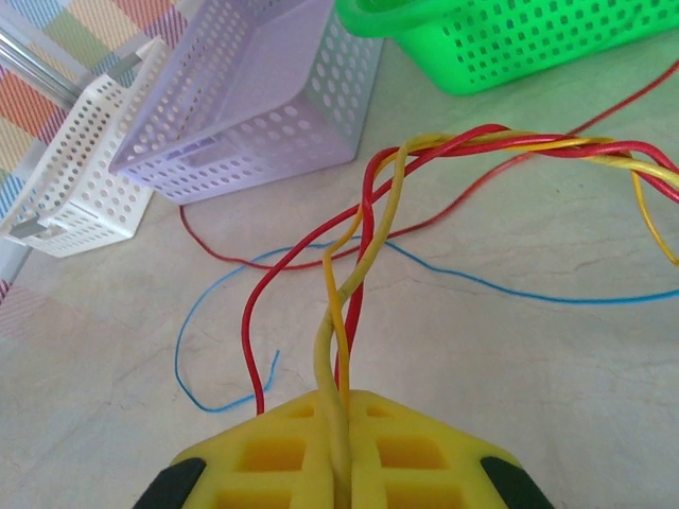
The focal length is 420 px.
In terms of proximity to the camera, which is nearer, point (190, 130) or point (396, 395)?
point (396, 395)

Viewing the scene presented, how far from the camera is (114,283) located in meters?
0.469

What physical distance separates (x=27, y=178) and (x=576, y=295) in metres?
0.888

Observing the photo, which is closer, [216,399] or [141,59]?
[216,399]

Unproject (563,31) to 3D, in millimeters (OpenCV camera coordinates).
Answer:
(129, -127, 233)

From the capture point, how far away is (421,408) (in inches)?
8.37

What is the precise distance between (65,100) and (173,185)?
59.9 centimetres

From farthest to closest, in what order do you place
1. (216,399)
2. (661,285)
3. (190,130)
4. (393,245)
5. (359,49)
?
(190,130), (359,49), (216,399), (393,245), (661,285)

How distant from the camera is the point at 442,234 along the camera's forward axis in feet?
0.841

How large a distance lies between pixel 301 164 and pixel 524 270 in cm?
20.1

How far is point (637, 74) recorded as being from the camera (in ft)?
0.770

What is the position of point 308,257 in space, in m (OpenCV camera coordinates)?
(-0.020, 0.001, 0.313)

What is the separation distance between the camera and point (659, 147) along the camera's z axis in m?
0.209

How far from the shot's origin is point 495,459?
63 mm

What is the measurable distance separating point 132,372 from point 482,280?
1.017 ft

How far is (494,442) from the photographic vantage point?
187 millimetres

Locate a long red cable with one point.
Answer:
(297, 266)

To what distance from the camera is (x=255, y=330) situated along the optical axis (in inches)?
12.09
